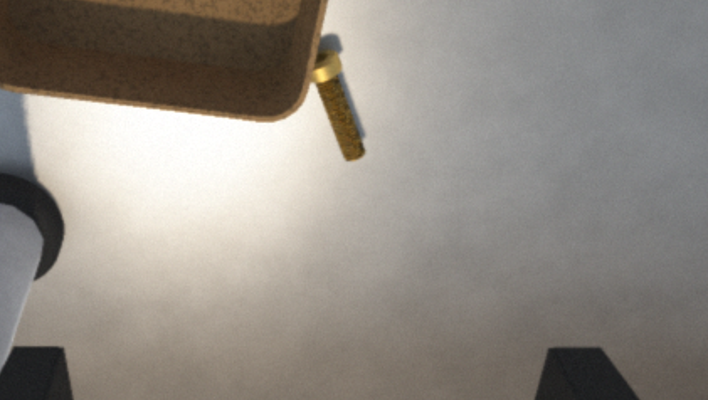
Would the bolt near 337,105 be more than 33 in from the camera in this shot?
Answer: No
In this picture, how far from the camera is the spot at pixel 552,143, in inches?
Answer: The camera is 20.8 in from the spot at pixel 552,143.
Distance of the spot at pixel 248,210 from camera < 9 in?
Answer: No
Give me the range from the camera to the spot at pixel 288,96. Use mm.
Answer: It's about 414 mm away.
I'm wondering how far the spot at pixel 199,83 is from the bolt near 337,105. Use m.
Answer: My estimate is 0.091 m.
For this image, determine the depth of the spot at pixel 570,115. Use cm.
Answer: It's roughly 51.7 cm from the lens.
